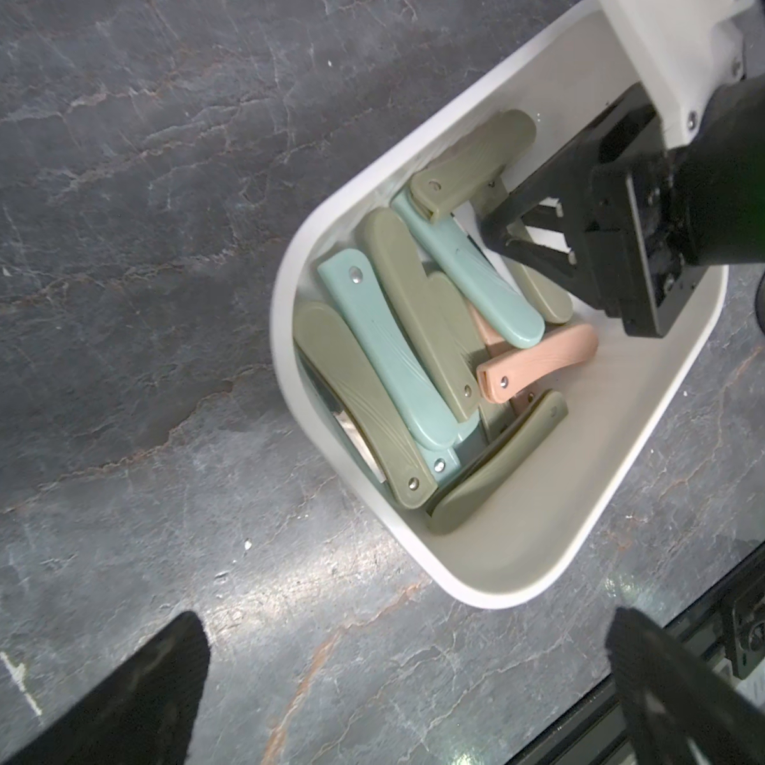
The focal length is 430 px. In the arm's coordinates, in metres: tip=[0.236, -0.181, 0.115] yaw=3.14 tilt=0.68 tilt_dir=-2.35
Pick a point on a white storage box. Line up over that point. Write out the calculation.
White storage box: pixel (510, 551)
Going straight down, the gripper lands at: (283, 509)
Offset right in the picture ≈ 0.087 m
Offset up in the picture ≈ -0.018 m
Picture right, in the arm's axes = (cos(yaw), sin(yaw)) = (cos(3.14), sin(3.14)) = (-1.000, 0.002)
Picture up, in the arm's axes = (-sin(yaw), cos(yaw)) = (-0.002, -1.000)
Move = offset right × picture right + offset up × picture up = 0.087 × (-1.000, 0.002) + (-0.018) × (-0.002, -1.000) = (-0.087, 0.018) m
New position = tip + move = (0.236, -0.181) + (-0.087, 0.018) = (0.149, -0.163) m
Distance to move = √((-0.087)² + 0.018²) = 0.089 m
Lined up before the move (within 0.02 m)? 0.089 ≥ 0.02, so no
